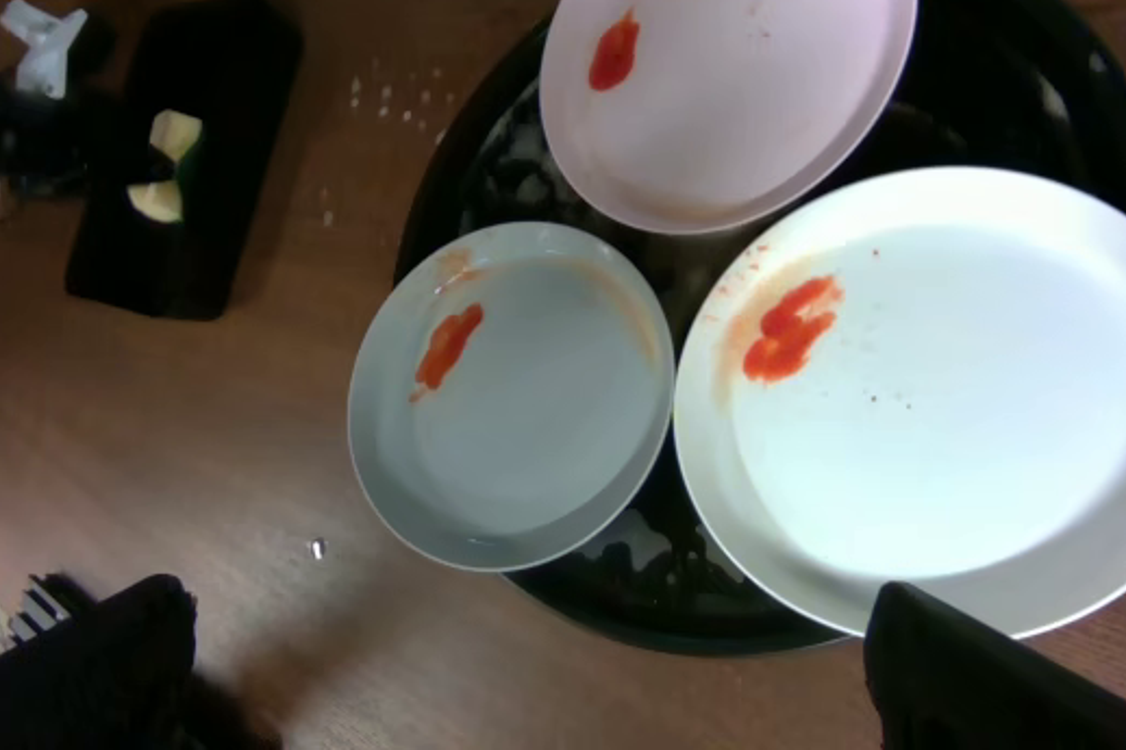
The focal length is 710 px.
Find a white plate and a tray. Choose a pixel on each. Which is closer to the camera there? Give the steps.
White plate: pixel (505, 455), depth ~ 38.2 cm
Tray: pixel (1014, 96), depth ~ 29.5 cm
Compare the depths: 29.5 < 38.2
Answer: tray
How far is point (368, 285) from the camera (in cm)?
48.3
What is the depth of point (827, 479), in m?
0.30
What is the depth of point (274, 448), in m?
0.50
